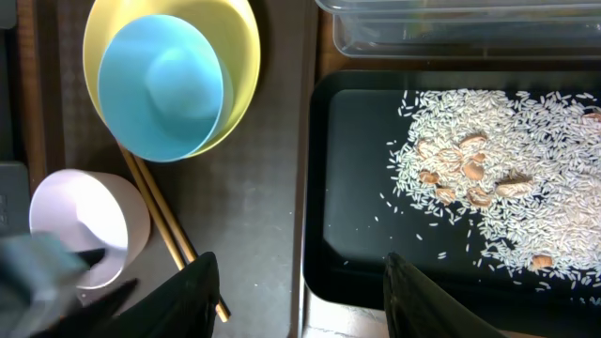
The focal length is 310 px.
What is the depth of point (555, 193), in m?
0.236
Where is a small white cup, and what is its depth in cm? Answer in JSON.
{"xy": [88, 209], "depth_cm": 34.2}
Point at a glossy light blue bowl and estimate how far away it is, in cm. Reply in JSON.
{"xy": [160, 73], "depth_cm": 29.8}
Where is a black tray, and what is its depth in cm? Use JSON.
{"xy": [355, 122], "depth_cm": 26.6}
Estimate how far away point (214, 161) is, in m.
0.303
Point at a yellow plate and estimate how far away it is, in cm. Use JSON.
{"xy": [222, 18], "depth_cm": 27.8}
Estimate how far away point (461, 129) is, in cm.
24.5
